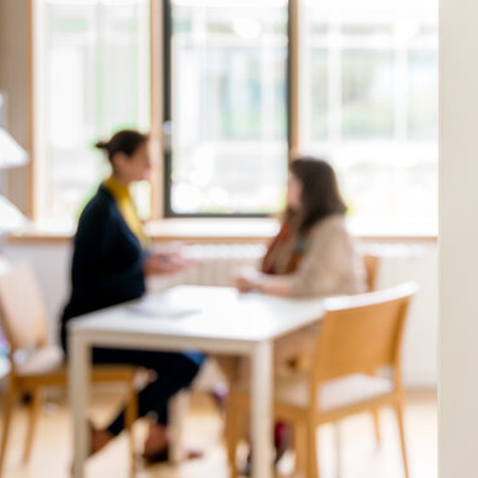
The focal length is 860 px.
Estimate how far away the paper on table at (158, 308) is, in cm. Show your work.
Edge pixels: (127, 306), (198, 311)
Physical size ≈ 25.7 cm
Apparent size = √((198 - 127)² + (311 - 306)²) = 71 px
Distance from the camera = focal length × physical size / apparent size = 860 × 25.7 / 71 = 311.3 cm
